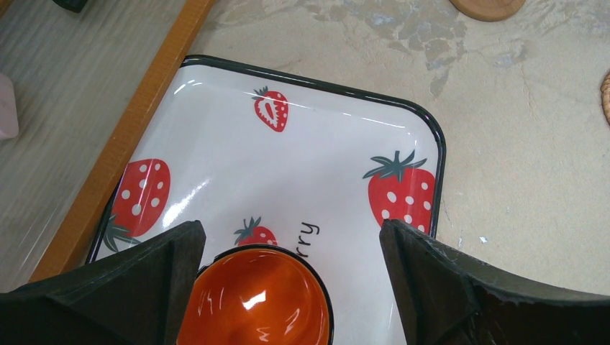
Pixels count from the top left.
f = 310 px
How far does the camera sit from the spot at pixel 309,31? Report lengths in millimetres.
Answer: about 305 mm
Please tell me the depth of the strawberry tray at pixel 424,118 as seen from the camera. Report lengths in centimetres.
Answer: about 27.5 cm
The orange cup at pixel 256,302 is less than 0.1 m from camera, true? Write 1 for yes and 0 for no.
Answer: 0
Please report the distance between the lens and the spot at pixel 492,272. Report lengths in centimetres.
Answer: about 8.3 cm
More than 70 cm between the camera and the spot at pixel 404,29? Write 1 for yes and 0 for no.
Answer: 0
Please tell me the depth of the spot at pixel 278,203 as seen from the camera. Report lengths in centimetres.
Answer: about 26.6 cm
